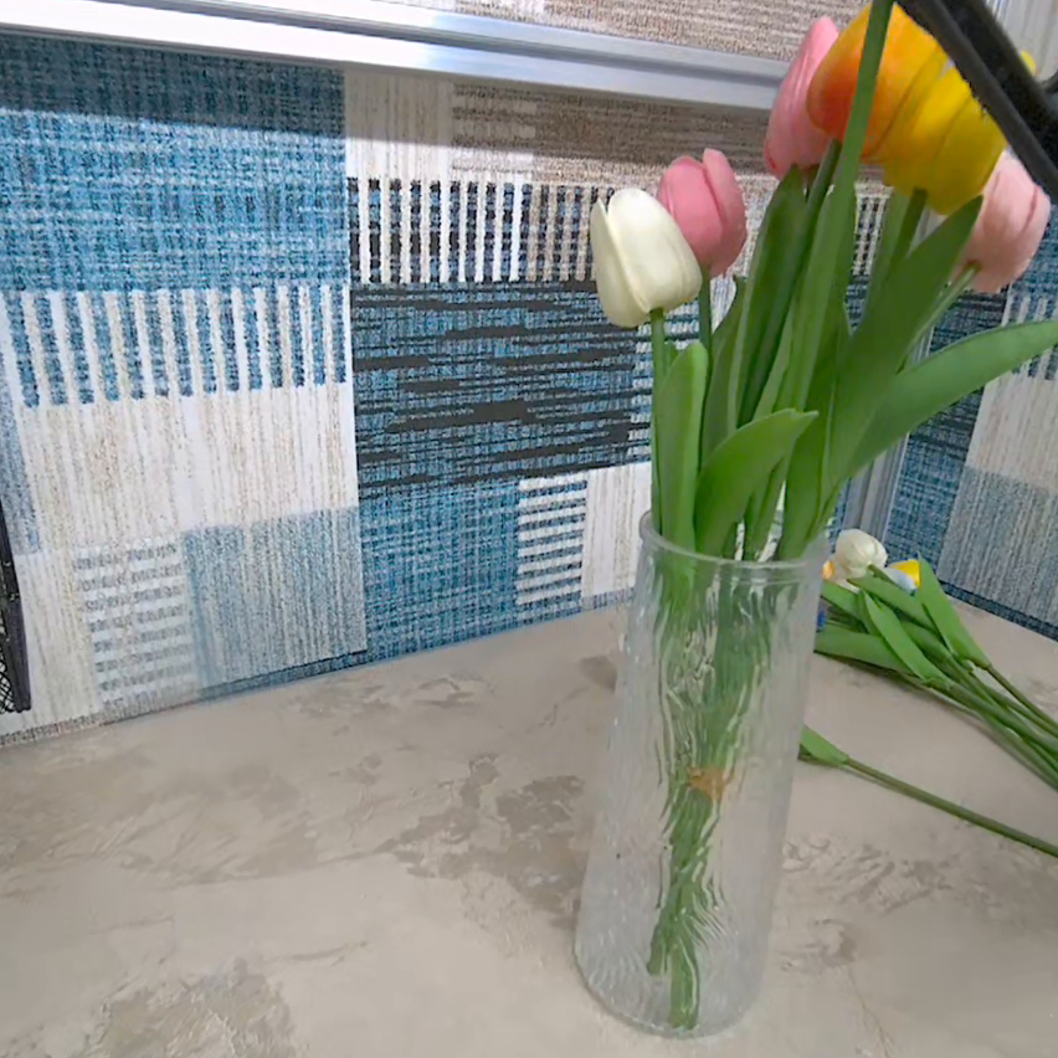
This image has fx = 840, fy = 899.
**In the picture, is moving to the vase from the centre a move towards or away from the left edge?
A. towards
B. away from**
B. away from

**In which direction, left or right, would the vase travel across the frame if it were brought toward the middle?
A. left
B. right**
A. left

